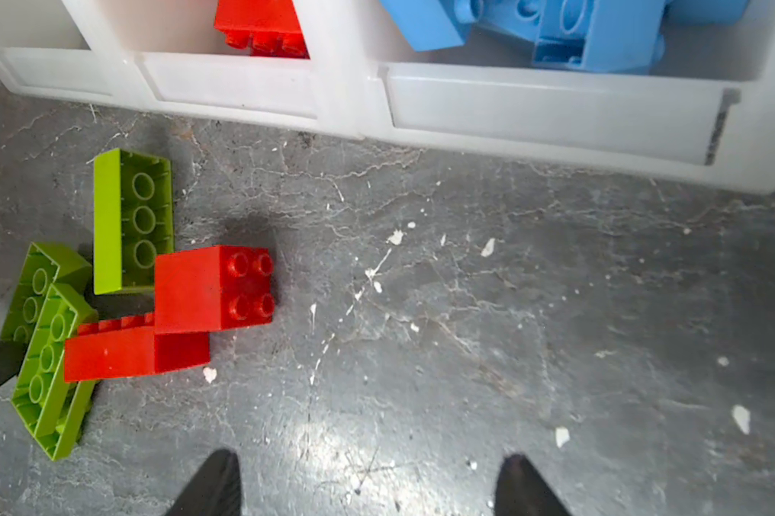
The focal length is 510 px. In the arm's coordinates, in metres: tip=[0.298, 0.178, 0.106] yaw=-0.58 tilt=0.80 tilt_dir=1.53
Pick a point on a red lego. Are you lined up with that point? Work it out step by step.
Red lego: pixel (214, 283)
Where the gripper would land if lowered straight down: (508, 394)
Error right in the picture ~ -0.107 m
Error up in the picture ~ 0.035 m
Picture right, in the arm's axes = (cos(yaw), sin(yaw)) = (cos(-0.58), sin(-0.58)) = (0.836, -0.548)
Picture up, in the arm's axes = (-sin(yaw), cos(yaw)) = (0.548, 0.836)
Move = error right * picture right + error up * picture up = -0.107 * (0.836, -0.548) + 0.035 * (0.548, 0.836) = (-0.070, 0.088) m
New position = tip + move = (0.298, 0.178) + (-0.070, 0.088) = (0.228, 0.266) m
Length of the move = sqrt((-0.070)**2 + 0.088**2) = 0.112 m
Lined up (within 0.02 m)? 0.112 >= 0.02, so no
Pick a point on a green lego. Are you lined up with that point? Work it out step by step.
Green lego: pixel (133, 177)
Where the gripper would land if lowered straight down: (508, 394)
Error right in the picture ~ -0.173 m
Error up in the picture ~ 0.083 m
Picture right, in the arm's axes = (cos(yaw), sin(yaw)) = (cos(-0.58), sin(-0.58)) = (0.836, -0.548)
Picture up, in the arm's axes = (-sin(yaw), cos(yaw)) = (0.548, 0.836)
Move = error right * picture right + error up * picture up = -0.173 * (0.836, -0.548) + 0.083 * (0.548, 0.836) = (-0.099, 0.164) m
New position = tip + move = (0.298, 0.178) + (-0.099, 0.164) = (0.199, 0.342) m
Length of the move = sqrt((-0.099)**2 + 0.164**2) = 0.192 m
Lined up (within 0.02 m)? 0.192 >= 0.02, so no
